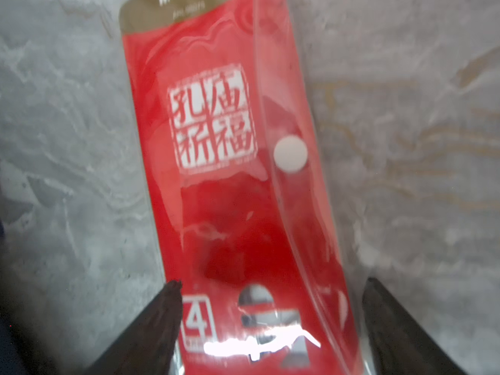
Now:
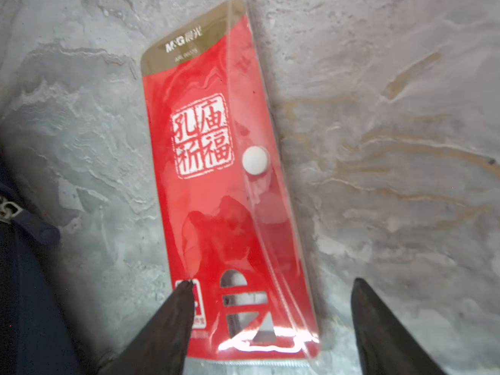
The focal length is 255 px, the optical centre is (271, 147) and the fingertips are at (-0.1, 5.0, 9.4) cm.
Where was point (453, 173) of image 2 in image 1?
out of view
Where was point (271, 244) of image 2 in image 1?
[307, 255]
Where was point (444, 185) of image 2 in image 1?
out of view
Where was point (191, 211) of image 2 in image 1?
[197, 212]
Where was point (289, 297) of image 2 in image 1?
[326, 317]
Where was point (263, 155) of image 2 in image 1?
[301, 148]
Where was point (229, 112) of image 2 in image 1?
[252, 91]
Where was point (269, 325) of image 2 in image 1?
[301, 348]
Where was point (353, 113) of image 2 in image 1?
[411, 103]
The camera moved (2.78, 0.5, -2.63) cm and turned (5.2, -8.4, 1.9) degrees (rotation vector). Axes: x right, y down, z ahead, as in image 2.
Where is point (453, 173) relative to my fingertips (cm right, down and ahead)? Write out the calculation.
In image 1: out of view, so can't triangulate
Estimated depth ~ 9.6 cm
Right of the camera = (x - centre x) * depth / focal length = (453 - 271) * 9.6 / 255 = 6.9 cm
Down from the camera = (y - centre y) * depth / focal length = (173 - 147) * 9.6 / 255 = 1.0 cm
From the fingertips = (right, down, depth) - fingertips = (6.9, 1.0, 9.6) - (-0.1, 5.0, 9.4) = (7.0, -4.0, 0.2) cm
Between the fingers? no
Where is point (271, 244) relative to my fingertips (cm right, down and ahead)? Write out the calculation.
In image 1: (307, 255)
Lens distortion: small
With the camera's turn undone = (307, 255) rotated by (-5.2, 8.4, -1.9) degrees = (353, 286)
Parallax in x = 353 - 271 = 82 px
Pixels from centre = 353 - 271 = 82 px
Depth = (focal length * move right - pixels from centre * move ahead) / parallax = (255 * 2.78 - 82 * (-2.63)) / 82 = (708.9 - (-215.66)) / 82 = 924.56 / 82 = 11.3 cm
Right of the camera ~ 0.0 cm
Down from the camera ~ 4.0 cm
From the fingertips = (right, down, depth) - fingertips = (0.0, 4.0, 11.3) - (-0.1, 5.0, 9.4) = (0.1, -1.0, 1.9) cm
Between the fingers? no
